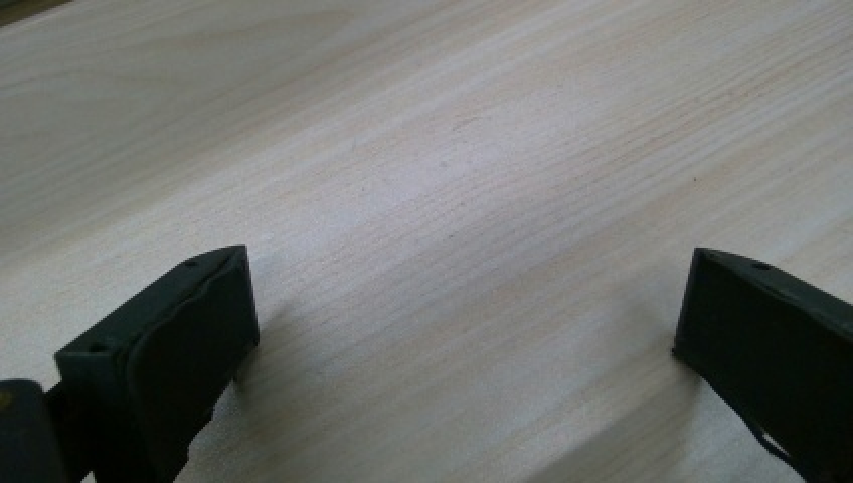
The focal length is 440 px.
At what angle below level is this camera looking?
65°
